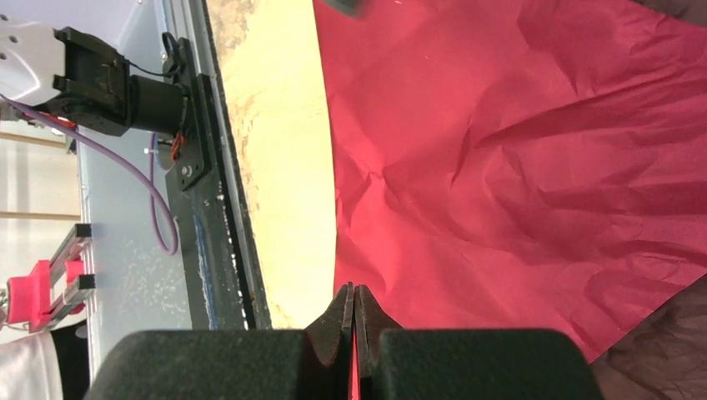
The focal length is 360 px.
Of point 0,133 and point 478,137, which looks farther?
point 0,133

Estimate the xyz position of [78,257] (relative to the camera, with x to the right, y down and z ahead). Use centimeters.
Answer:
(-63.4, 11.9, 80.6)

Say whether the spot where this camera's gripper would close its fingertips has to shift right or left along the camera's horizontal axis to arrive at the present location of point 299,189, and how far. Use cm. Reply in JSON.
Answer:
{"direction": "left", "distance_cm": 5.1}

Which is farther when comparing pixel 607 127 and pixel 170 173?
pixel 170 173

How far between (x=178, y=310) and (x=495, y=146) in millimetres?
438

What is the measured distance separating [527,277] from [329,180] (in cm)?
16.5

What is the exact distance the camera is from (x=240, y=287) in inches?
14.76

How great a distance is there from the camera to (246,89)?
0.39m

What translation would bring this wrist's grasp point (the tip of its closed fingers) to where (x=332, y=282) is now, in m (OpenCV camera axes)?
(-0.020, 0.027, 0.143)

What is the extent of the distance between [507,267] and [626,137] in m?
0.09

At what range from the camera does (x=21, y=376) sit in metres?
0.79

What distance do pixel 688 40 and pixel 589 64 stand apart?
0.04 meters

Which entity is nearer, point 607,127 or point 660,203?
point 660,203

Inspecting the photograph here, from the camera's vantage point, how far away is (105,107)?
14.93 inches

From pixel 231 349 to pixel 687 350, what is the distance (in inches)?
7.61

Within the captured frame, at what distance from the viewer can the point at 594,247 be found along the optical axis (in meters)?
0.17

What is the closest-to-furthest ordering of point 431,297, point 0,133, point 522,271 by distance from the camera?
point 522,271 → point 431,297 → point 0,133

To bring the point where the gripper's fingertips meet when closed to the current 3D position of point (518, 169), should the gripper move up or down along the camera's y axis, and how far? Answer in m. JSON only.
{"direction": "up", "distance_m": 0.055}

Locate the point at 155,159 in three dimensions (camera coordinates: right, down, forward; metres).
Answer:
(-0.302, -0.066, 0.532)

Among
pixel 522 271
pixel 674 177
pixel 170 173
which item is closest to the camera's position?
pixel 674 177

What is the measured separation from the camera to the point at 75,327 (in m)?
0.89

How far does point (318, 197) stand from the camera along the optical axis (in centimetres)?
30.5

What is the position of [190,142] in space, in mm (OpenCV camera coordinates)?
(-209, -76, 445)

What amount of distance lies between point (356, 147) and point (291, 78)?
114 millimetres

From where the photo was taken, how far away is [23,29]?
315mm

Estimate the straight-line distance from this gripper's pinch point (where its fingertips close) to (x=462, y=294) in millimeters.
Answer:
95

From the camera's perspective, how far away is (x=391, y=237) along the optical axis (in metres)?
0.25
